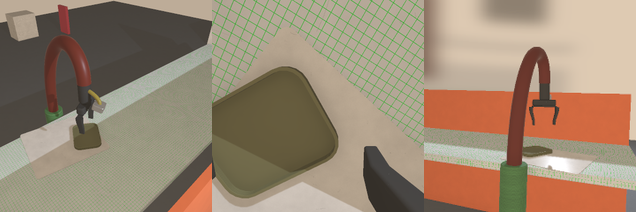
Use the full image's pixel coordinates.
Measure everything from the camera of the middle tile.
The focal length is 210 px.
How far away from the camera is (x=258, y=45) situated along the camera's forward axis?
0.227 metres

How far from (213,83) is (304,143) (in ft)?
0.396

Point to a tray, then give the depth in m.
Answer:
(264,132), 0.244 m

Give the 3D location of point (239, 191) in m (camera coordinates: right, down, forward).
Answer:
(-0.096, 0.108, 0.261)

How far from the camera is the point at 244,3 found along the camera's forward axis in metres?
0.219

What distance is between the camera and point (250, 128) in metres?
0.244

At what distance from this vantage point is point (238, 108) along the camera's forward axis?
0.786 feet

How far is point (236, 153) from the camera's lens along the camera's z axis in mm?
253

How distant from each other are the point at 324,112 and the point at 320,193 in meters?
0.112

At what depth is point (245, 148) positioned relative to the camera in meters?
0.250

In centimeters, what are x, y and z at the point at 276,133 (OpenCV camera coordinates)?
(-4.8, 3.2, 24.3)

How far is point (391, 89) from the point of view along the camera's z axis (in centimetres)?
22.7

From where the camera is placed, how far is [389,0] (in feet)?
0.681
